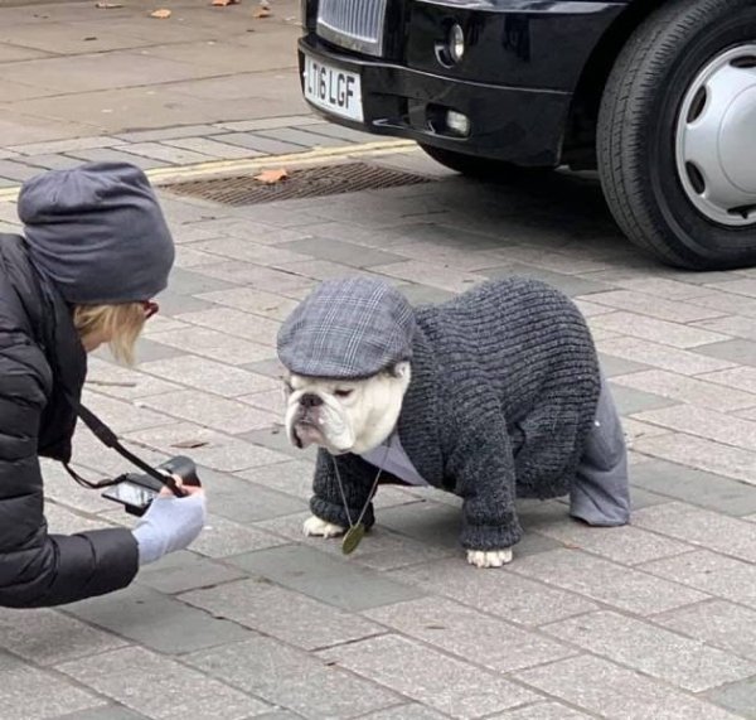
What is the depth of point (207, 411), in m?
5.68
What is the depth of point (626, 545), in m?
4.73
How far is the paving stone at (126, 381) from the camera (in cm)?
593.2
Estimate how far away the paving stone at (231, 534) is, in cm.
471.9
